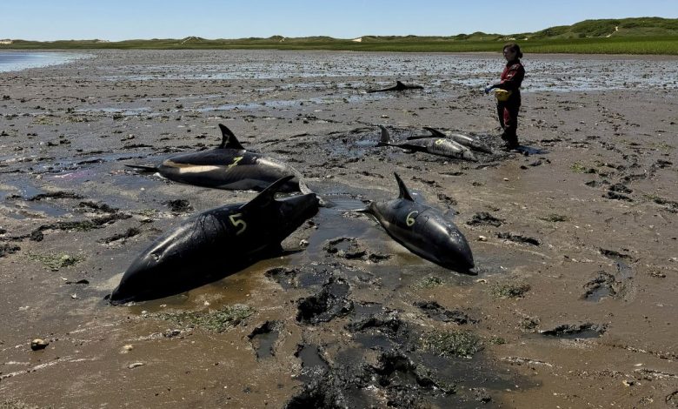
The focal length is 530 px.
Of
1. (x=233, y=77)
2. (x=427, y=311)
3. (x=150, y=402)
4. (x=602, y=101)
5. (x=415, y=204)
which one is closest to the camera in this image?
(x=150, y=402)

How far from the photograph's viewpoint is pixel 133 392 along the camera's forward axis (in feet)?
14.3

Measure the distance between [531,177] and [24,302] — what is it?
913cm

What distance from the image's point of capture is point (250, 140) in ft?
49.3

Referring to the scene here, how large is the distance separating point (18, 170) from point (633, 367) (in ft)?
39.5

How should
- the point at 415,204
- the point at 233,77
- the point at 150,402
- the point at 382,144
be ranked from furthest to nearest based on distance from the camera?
the point at 233,77, the point at 382,144, the point at 415,204, the point at 150,402

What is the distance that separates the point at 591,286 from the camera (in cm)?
621

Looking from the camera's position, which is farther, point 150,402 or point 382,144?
point 382,144

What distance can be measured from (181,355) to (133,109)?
60.5 ft

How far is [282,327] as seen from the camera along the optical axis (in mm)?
5414

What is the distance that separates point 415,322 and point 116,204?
624cm

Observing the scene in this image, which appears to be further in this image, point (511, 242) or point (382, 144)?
point (382, 144)

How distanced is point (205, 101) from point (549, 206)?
18.2 meters

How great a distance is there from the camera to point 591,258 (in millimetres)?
6980

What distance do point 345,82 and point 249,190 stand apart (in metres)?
24.0

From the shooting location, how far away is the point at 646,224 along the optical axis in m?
8.04

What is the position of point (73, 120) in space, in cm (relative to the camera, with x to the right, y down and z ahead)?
(-907, -287, 1816)

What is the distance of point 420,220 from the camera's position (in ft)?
23.2

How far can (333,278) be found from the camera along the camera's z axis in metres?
6.49

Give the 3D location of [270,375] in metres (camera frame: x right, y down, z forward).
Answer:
(-0.59, 1.48, 4.59)

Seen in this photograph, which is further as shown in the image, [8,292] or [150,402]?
[8,292]

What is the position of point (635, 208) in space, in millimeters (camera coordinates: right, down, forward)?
(4909, 65, 8789)

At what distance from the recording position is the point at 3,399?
4.26 metres
